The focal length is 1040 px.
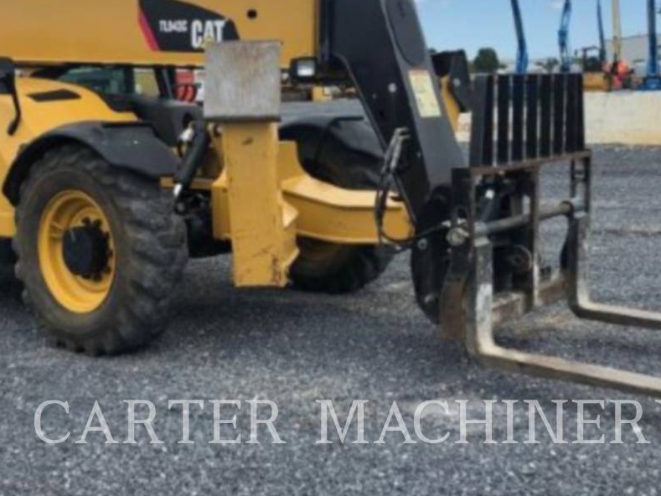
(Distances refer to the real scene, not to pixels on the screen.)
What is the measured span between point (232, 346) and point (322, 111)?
2.88 metres

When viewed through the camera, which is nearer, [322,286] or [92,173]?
[92,173]

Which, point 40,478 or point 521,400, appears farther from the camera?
point 521,400

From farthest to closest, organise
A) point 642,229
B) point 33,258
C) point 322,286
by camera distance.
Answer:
point 642,229 > point 322,286 > point 33,258

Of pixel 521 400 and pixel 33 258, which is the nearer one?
pixel 521 400

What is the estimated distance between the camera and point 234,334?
6044 mm

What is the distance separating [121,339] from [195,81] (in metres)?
2.07

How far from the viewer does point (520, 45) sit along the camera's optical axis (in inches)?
1857

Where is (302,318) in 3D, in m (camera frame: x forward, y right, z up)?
(6.38, -0.17, -0.43)

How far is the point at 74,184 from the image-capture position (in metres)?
5.58

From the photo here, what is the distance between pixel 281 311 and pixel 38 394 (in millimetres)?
1963

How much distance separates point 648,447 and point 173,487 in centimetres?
186

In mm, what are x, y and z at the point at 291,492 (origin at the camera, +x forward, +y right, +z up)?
(3826, -142, -884)

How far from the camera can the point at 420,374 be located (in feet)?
17.0

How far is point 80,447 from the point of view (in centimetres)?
430

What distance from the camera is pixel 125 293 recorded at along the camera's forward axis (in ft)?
17.7

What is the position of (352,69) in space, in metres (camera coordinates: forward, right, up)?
(5.49, 0.12, 0.95)

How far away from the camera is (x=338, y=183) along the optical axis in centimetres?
659

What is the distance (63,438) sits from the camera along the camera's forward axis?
4398mm

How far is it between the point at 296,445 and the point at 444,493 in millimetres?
737

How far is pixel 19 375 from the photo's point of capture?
5.30 m

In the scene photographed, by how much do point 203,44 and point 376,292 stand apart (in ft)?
7.23

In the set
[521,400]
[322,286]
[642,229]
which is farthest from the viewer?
[642,229]
